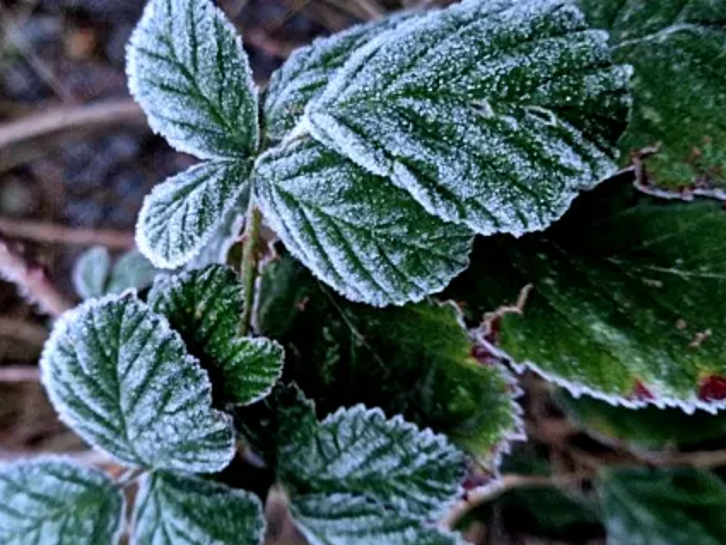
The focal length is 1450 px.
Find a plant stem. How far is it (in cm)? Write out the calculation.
Position in the image: (250, 269)
Edge pixels: (245, 334), (255, 207)
Span in pixels = sqrt((255 - 245)**2 + (334 - 207)**2) = 127 px
Physical span ~ 1.9 cm
Depth = focal length * physical span / span in pixels = 1450 * 1.9 / 127 = 21.7 cm
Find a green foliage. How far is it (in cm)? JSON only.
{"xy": [699, 539], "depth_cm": 29.8}
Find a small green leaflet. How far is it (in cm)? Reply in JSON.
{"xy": [641, 304], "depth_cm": 22.1}
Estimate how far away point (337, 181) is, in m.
0.201
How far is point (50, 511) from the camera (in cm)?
23.3
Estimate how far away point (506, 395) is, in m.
0.225
